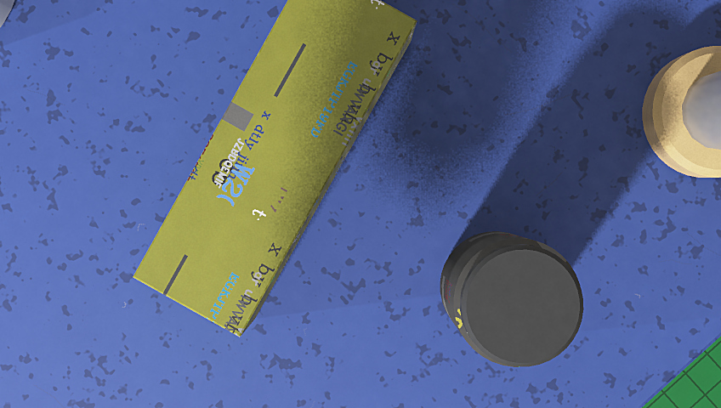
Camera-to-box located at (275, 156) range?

Approx. 66.6 centimetres

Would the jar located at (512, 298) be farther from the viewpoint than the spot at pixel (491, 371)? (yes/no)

No

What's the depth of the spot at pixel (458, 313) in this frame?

Approx. 64.4 centimetres

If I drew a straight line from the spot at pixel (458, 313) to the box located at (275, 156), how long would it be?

Approx. 11.6 centimetres

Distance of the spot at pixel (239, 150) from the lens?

Approx. 66.6 centimetres

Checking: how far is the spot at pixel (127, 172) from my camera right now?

Approx. 76.4 centimetres

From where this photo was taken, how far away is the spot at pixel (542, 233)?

Approx. 76.4 centimetres

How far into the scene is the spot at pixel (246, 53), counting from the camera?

Approx. 76.3 centimetres

